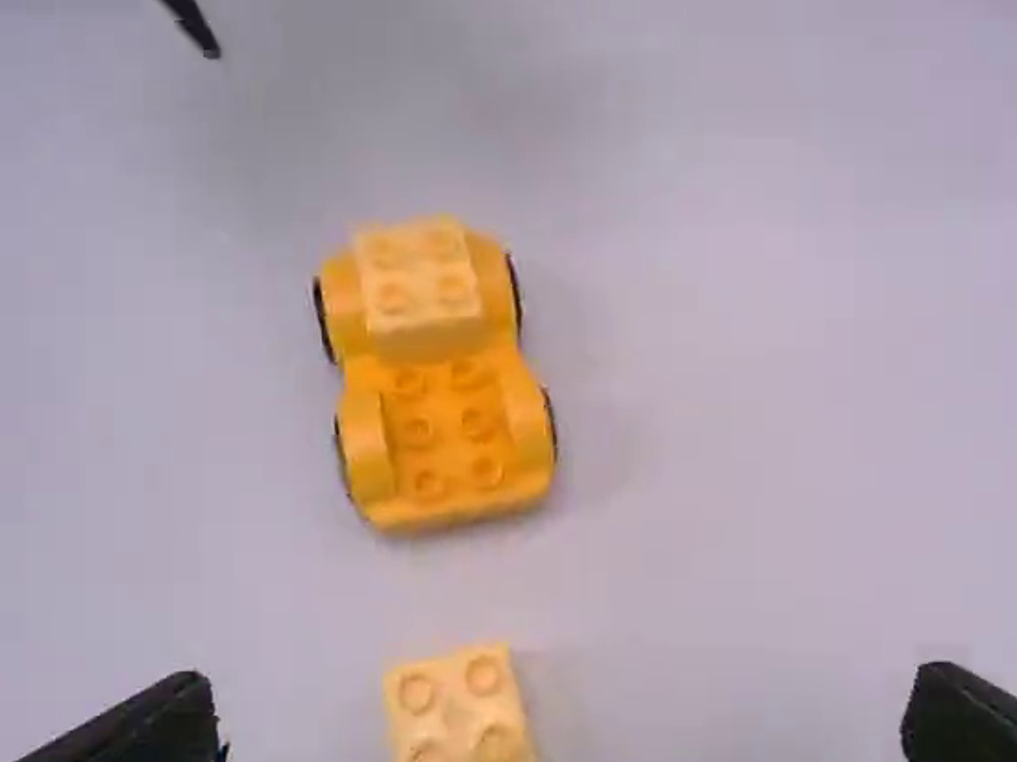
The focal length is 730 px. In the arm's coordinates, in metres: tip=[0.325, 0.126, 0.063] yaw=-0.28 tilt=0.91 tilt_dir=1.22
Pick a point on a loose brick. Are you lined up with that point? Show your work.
Loose brick: pixel (461, 755)
Spot straight below the gripper: (537, 749)
Error right in the image ~ -0.018 m
Error up in the image ~ -0.001 m
Image right, in the arm's axes = (cos(yaw), sin(yaw)) = (cos(-0.28), sin(-0.28)) = (0.961, -0.276)
Image up, in the arm's axes = (-sin(yaw), cos(yaw)) = (0.276, 0.961)
Move = error right * image right + error up * image up = -0.018 * (0.961, -0.276) + (-0.001) * (0.276, 0.961) = (-0.018, 0.004) m
Goal = tip + move = (0.325, 0.126) + (-0.018, 0.004) = (0.307, 0.130) m
Distance to move = sqrt((-0.018)**2 + 0.004**2) = 0.018 m
Lined up (within 0.02 m)? 0.018 < 0.02, so yes
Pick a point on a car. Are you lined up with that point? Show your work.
Car: pixel (446, 437)
Spot straight below the gripper: (537, 749)
Error right in the image ~ -0.026 m
Error up in the image ~ 0.079 m
Image right, in the arm's axes = (cos(yaw), sin(yaw)) = (cos(-0.28), sin(-0.28)) = (0.961, -0.276)
Image up, in the arm's axes = (-sin(yaw), cos(yaw)) = (0.276, 0.961)
Move = error right * image right + error up * image up = -0.026 * (0.961, -0.276) + 0.079 * (0.276, 0.961) = (-0.003, 0.083) m
Goal = tip + move = (0.325, 0.126) + (-0.003, 0.083) = (0.322, 0.209) m
Distance to move = sqrt((-0.003)**2 + 0.083**2) = 0.083 m
Lined up (within 0.02 m)? 0.083 >= 0.02, so no
